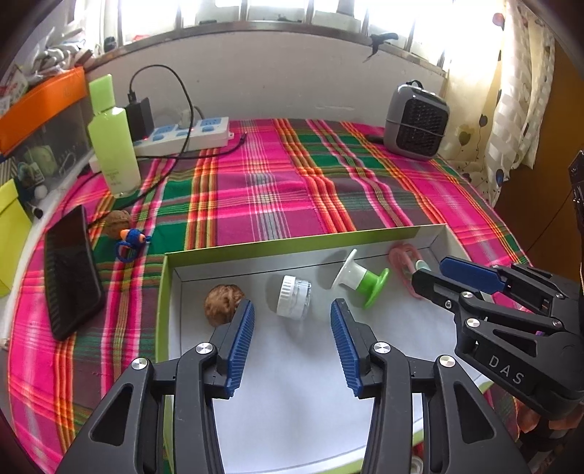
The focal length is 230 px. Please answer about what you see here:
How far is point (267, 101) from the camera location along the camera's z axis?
16.97 inches

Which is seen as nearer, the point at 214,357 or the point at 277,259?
the point at 214,357

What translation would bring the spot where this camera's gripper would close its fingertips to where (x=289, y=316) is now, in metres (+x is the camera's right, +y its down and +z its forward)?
(-0.001, 0.009, 0.007)

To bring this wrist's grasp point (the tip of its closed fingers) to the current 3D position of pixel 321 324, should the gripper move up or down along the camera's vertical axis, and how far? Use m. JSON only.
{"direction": "down", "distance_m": 0.019}

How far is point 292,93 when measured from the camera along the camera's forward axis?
42.6 centimetres

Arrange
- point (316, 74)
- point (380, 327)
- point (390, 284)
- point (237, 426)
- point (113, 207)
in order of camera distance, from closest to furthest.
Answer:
point (237, 426) → point (380, 327) → point (390, 284) → point (113, 207) → point (316, 74)

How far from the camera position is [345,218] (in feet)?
0.725

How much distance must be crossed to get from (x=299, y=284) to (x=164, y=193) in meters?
0.196

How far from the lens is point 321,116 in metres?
0.484

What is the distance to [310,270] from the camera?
6.91 inches

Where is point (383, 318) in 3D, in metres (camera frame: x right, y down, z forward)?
(0.070, 0.053, 0.155)

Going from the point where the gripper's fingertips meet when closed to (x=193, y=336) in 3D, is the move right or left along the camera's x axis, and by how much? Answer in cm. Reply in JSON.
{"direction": "left", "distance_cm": 6.6}

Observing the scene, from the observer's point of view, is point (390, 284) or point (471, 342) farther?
point (390, 284)

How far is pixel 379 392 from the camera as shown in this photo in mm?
63

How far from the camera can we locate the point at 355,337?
8.5 centimetres

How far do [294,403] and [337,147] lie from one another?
0.344 metres

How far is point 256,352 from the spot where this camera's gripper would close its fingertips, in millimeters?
40

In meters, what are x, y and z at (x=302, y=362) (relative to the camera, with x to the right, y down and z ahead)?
(0.007, 0.074, 0.132)

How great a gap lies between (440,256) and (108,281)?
1.037ft

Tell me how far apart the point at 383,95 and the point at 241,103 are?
1.192 ft

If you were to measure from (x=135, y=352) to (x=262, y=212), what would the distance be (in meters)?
0.167

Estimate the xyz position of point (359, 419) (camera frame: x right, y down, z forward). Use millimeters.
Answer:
(43, 109, 108)

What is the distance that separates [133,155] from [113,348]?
0.708 feet

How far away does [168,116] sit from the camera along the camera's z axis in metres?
0.386

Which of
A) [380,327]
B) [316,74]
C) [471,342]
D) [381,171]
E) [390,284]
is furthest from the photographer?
[316,74]

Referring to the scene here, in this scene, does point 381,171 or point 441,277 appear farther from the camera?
point 381,171

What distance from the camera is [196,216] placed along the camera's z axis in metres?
0.205
